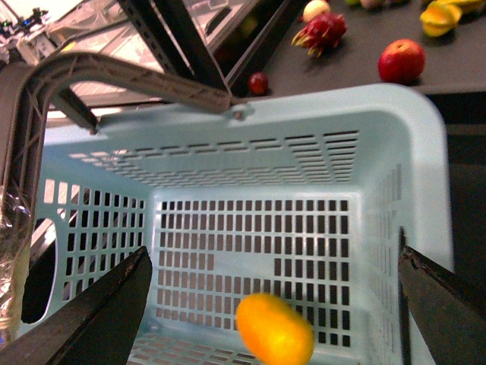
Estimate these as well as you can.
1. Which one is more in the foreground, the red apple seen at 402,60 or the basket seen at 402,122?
basket
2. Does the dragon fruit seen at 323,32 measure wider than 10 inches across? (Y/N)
N
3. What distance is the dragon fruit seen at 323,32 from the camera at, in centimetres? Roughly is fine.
84
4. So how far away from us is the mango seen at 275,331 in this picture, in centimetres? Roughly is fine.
33
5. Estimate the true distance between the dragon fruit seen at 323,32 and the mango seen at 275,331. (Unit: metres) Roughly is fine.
0.81
